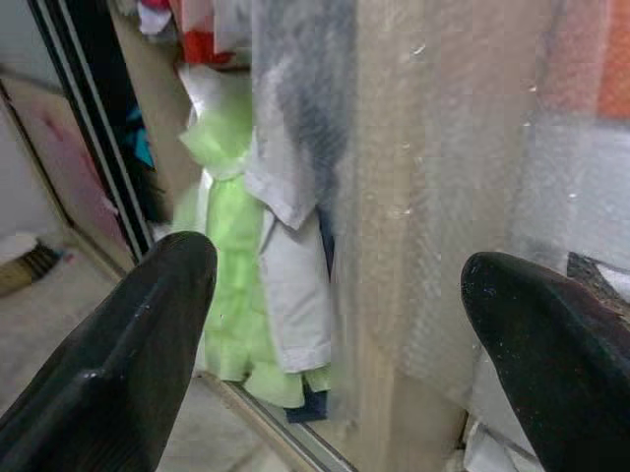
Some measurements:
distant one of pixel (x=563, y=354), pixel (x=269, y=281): pixel (x=269, y=281)
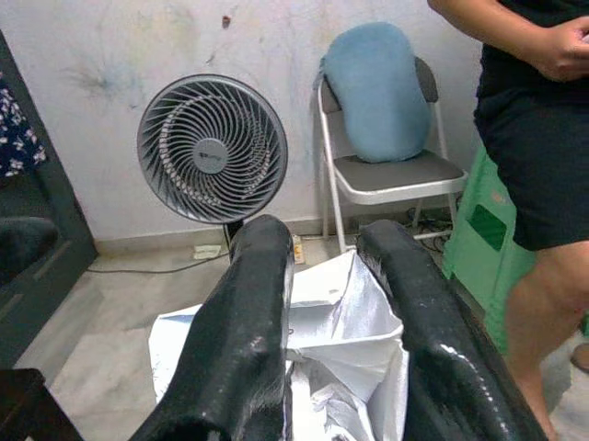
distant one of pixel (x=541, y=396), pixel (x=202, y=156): pixel (x=541, y=396)
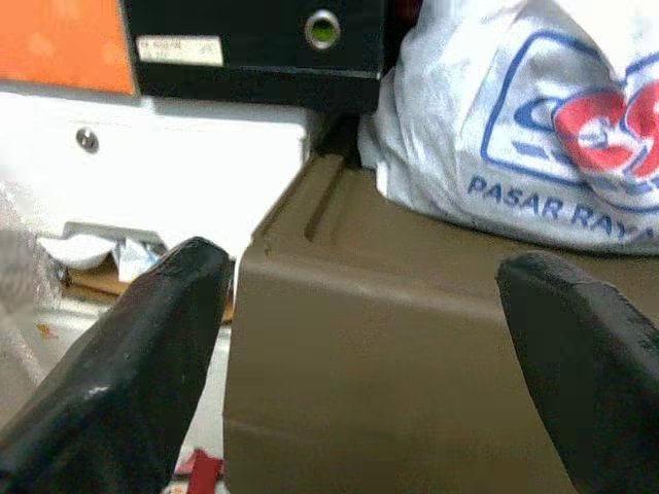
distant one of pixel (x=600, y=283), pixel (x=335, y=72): pixel (x=335, y=72)
